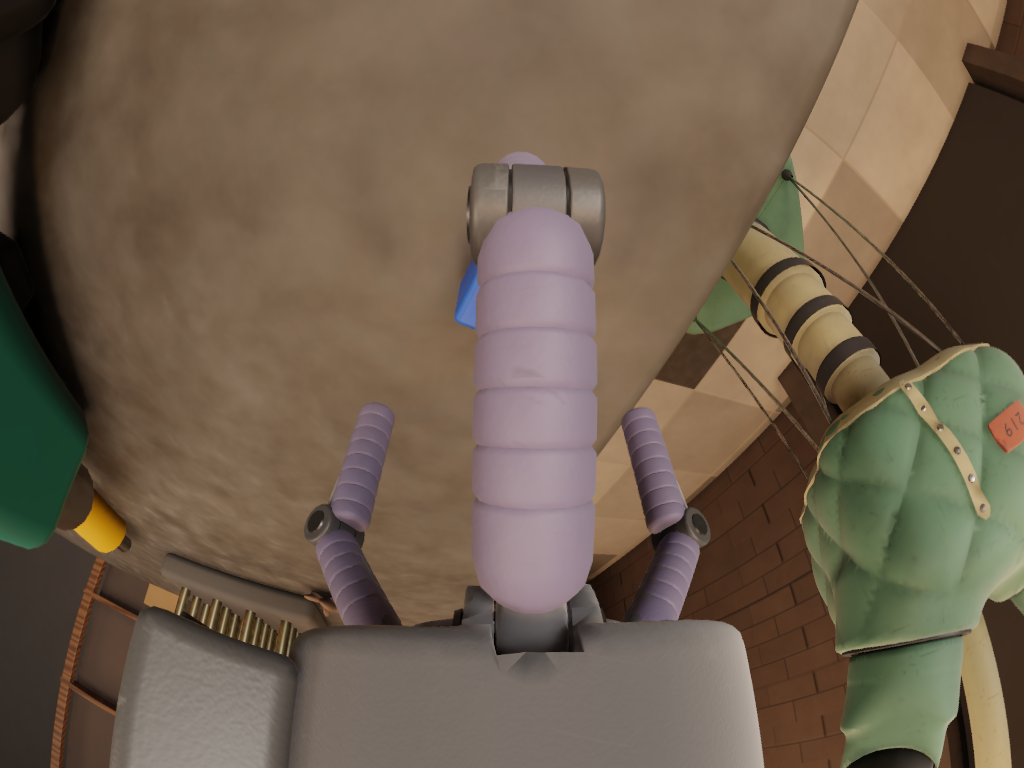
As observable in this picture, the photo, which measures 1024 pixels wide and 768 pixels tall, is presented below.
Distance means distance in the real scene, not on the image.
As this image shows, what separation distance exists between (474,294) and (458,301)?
0.014 meters

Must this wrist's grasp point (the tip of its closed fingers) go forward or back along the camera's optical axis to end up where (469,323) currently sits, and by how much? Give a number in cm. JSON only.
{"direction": "forward", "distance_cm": 2.3}

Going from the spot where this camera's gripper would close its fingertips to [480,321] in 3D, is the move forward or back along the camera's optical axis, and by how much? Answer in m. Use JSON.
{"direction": "back", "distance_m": 0.088}

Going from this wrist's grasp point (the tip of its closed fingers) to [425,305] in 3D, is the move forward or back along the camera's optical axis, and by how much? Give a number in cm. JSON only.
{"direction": "forward", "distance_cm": 5.2}

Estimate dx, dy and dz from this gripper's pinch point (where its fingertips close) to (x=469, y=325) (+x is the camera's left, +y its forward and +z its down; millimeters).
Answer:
(16, 24, -13)

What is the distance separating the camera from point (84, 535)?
327 millimetres

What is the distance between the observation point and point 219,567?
0.496 meters

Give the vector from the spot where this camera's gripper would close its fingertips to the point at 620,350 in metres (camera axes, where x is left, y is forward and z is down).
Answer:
(-0.056, 0.072, -0.008)

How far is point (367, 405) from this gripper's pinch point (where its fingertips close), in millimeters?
57

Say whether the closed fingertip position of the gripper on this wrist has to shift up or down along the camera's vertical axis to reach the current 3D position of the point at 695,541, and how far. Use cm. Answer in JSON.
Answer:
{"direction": "down", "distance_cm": 5.8}

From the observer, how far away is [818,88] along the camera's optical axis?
0.338 ft

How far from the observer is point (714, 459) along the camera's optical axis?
5.800 feet

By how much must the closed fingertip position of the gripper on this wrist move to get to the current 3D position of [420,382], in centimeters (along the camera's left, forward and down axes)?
(5.0, 8.5, 0.9)

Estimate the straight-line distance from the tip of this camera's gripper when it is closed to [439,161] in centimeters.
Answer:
8.1

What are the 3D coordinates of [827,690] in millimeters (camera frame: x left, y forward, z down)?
(-1171, 846, 1138)

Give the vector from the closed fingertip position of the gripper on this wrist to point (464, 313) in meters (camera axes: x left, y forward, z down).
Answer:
(0.018, 0.020, -0.017)

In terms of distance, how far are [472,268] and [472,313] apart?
19 mm

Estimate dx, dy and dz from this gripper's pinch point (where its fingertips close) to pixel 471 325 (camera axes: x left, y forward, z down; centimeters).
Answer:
(1.6, 2.4, -1.3)

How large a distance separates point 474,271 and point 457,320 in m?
0.021

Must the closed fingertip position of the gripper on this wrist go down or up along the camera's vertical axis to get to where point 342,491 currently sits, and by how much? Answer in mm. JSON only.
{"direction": "down", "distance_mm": 43}
